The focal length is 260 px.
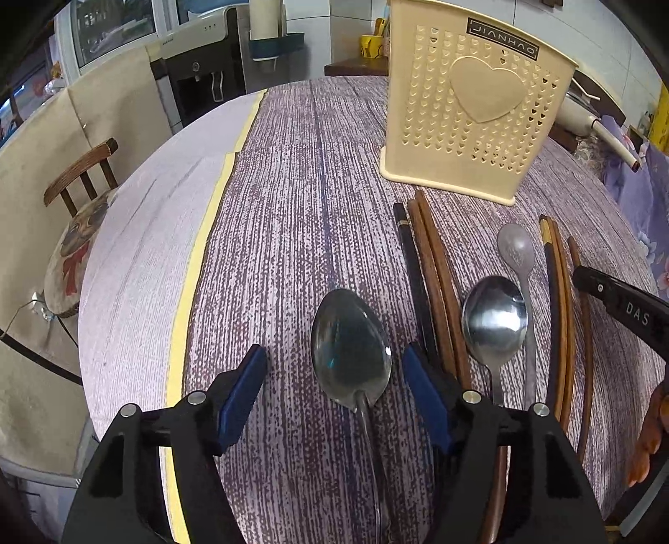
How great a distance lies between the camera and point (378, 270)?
0.492 ft

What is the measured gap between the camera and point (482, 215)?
0.586ft

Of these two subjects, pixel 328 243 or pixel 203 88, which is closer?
pixel 328 243

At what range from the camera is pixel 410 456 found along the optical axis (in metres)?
0.094

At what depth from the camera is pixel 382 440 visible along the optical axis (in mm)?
99

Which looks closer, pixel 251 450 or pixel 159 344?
pixel 251 450

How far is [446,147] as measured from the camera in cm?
16.4

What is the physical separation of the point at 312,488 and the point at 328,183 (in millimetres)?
203

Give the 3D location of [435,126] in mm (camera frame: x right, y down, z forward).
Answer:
(72, -112, 151)

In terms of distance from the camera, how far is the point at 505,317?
10.9cm

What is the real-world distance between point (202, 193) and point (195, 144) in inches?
5.20

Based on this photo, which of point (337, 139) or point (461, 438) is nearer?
point (461, 438)

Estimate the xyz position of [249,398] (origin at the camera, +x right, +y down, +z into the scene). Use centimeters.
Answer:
(-3.3, 4.5, 8.7)

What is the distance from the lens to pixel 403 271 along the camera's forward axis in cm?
14.9

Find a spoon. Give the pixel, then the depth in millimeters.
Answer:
(350, 347), 106 millimeters

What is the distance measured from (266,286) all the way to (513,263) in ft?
0.528

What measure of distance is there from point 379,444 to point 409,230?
0.128 metres

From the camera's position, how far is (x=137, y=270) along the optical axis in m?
0.153
